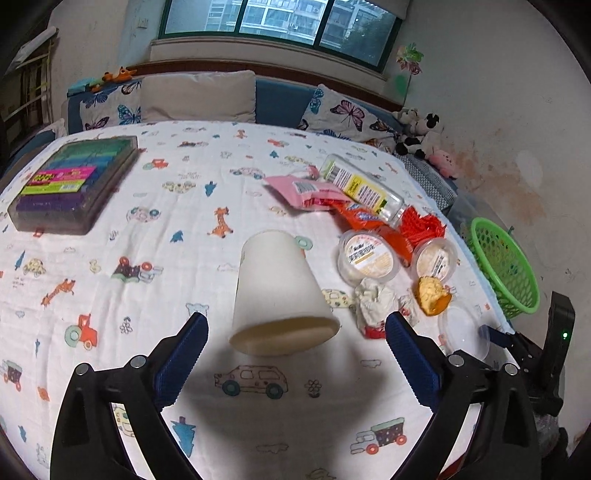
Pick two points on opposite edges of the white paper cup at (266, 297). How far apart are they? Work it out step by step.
True size ~ 9.3 cm
Endpoints: (241, 249), (295, 352)
Apparent size = sqrt((295 - 241)**2 + (352 - 249)**2) = 116 px
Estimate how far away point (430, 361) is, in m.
0.065
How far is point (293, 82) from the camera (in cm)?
109.7
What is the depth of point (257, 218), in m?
0.266
